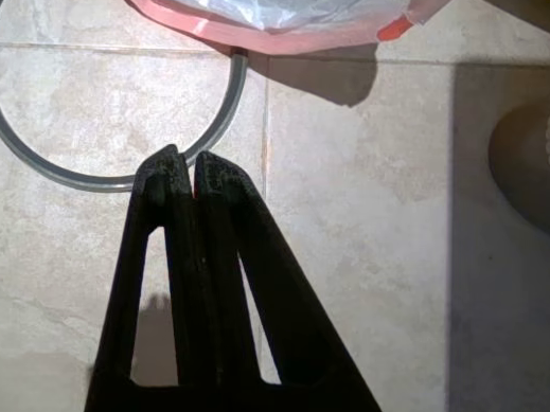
> Please report the distance between the lens and the spot at pixel (252, 157). Report lengths in mm.
643 mm
> Please report the distance between the lens and the spot at pixel (388, 115). Report lengths in mm.
669 mm
> Please report the distance between the lens and the spot at pixel (268, 167). Report lengths in mm.
645 mm
> Please report the distance between the lens and the spot at pixel (89, 281). Report lengths in mm.
606 mm
> Please report the distance between the lens and the spot at pixel (337, 171). Report lengths in mm.
658 mm
> Please report the distance between the lens and the spot at pixel (326, 83). Report lengths in mm.
659 mm
